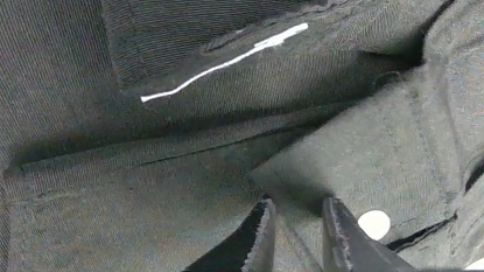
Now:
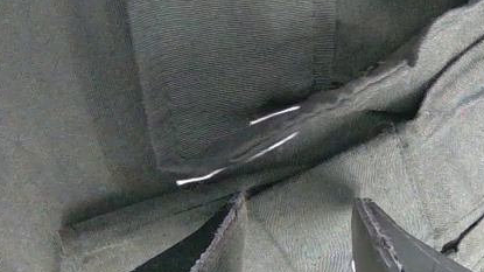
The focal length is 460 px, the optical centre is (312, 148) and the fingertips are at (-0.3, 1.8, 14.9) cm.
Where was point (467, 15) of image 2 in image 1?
out of view
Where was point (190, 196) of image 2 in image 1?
[162, 145]
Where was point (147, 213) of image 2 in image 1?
[109, 159]
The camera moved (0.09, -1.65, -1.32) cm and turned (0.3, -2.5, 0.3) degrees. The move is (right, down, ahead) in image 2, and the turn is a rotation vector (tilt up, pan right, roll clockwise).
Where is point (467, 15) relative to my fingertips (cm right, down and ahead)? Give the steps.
Same point in image 1: out of view, so can't triangulate
Depth: about 13.2 cm
Right of the camera = (x - centre x) * depth / focal length = (467 - 312) * 13.2 / 460 = 4.4 cm
Down from the camera = (y - centre y) * depth / focal length = (15 - 148) * 13.2 / 460 = -3.8 cm
Offset = (right, down, depth) - fingertips = (4.4, -3.8, 13.2) - (-0.3, 1.8, 14.9) = (4.7, -5.6, -1.7) cm
Between the fingers? no
